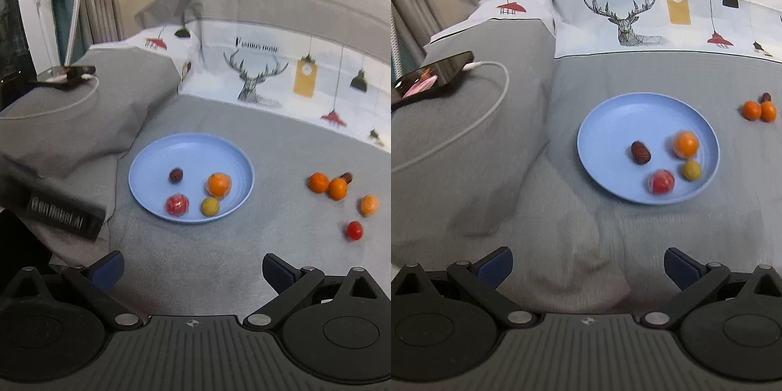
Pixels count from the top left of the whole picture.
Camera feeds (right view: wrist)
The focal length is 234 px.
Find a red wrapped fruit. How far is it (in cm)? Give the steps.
Pixel: (661, 181)
Opposite edges: (662, 169), (662, 194)
Size in pixels = 194 − 169 = 25 px
Physical size ≈ 3.0 cm
Depth = focal length × physical size / size in pixels = 234 × 3.0 / 25 = 28.1 cm
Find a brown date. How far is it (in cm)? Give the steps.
Pixel: (641, 152)
Opposite edges: (634, 141), (645, 163)
Size in pixels = √((645 − 634)² + (163 − 141)²) = 25 px
Physical size ≈ 3.2 cm
Depth = focal length × physical size / size in pixels = 234 × 3.2 / 25 = 30.0 cm
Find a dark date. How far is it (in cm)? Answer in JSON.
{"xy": [766, 97], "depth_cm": 33.0}
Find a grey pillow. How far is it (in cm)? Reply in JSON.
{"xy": [455, 158], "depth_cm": 18.2}
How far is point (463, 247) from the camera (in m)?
0.163
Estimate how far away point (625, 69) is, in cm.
42.1
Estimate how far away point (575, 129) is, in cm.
35.3
